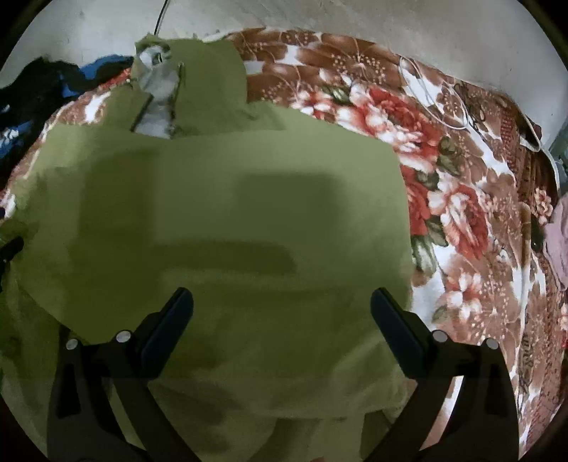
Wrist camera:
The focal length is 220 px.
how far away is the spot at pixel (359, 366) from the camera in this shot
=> about 4.9 in
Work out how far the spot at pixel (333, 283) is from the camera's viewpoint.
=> about 6.2 in
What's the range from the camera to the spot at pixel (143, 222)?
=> about 6.9 in
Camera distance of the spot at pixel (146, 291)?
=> about 5.8 in
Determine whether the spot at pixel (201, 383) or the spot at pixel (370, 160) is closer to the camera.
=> the spot at pixel (201, 383)
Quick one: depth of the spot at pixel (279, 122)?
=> about 9.6 in
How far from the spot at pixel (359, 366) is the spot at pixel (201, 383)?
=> about 4.3 in
